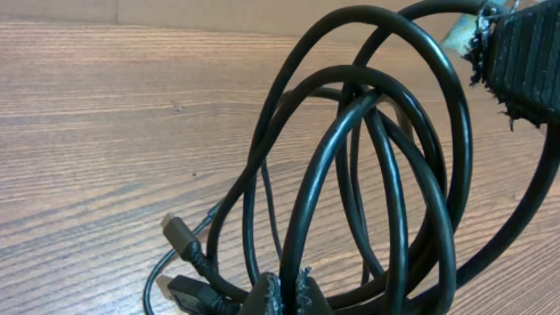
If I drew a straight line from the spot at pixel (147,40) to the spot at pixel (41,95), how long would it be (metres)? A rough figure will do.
0.16
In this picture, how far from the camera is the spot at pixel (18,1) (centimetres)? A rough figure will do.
42
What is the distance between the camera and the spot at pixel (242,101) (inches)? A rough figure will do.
18
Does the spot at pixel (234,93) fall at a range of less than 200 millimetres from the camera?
Nope
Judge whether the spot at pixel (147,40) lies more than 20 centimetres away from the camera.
Yep
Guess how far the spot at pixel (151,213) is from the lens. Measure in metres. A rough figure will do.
0.33
